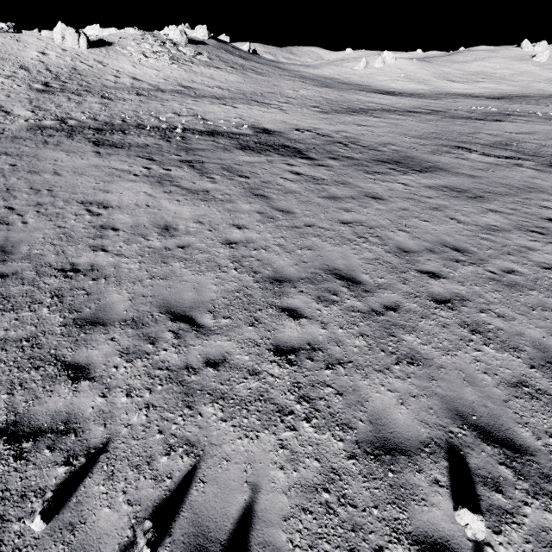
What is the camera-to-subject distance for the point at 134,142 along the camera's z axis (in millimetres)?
16094

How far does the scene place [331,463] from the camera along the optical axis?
3877 mm

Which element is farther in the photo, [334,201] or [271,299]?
[334,201]

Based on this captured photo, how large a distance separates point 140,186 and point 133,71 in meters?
34.9

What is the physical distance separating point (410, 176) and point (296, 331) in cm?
1182

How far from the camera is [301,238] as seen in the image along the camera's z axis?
8.63 m

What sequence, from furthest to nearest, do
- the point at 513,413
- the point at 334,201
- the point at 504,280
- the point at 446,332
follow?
the point at 334,201 → the point at 504,280 → the point at 446,332 → the point at 513,413

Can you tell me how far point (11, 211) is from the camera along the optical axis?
9.02 metres

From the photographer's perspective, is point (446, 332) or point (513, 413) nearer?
point (513, 413)

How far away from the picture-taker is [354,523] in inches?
133

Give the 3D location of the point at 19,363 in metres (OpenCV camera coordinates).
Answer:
(-4.53, 1.55, 4.87)

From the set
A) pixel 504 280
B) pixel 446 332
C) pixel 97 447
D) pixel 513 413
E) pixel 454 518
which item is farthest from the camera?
pixel 504 280

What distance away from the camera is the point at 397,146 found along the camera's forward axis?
18219 millimetres

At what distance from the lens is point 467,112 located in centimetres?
3128

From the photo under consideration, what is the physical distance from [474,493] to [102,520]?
15.6ft

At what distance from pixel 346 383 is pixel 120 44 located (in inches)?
2238

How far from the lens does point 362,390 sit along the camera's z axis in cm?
476

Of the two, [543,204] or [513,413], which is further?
[543,204]

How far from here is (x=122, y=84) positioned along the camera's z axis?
30141 millimetres

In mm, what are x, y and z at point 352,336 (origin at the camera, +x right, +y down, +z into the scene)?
(1568, 1249, 5668)

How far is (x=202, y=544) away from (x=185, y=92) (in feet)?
123

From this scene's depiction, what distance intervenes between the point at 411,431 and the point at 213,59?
2367 inches

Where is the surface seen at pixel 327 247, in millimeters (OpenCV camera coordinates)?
(1544, -869, 8305)
